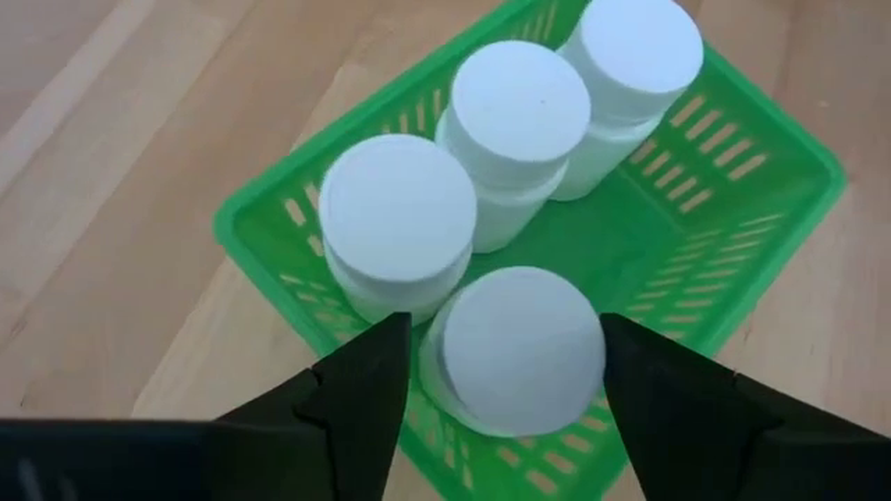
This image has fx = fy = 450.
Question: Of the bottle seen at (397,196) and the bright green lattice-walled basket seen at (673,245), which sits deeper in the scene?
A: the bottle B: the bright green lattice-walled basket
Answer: B

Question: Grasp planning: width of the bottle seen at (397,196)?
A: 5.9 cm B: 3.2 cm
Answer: B

